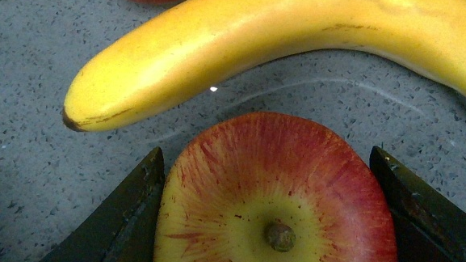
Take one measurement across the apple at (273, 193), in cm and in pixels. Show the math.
True span ≈ 5.4 cm
Edges: (164, 193), (382, 193)
Span in the image = 382 − 164 = 218 px
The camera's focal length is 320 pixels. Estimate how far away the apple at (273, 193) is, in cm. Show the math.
Depth = focal length × true span ÷ span in the image = 320 × 5.4 ÷ 218 = 7.9 cm
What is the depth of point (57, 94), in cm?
16.1
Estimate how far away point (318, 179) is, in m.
0.077
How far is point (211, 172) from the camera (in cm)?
7.9
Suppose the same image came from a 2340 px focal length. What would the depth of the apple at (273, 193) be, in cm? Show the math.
Depth = focal length × true span ÷ span in the image = 2340 × 5.4 ÷ 218 = 58.0 cm
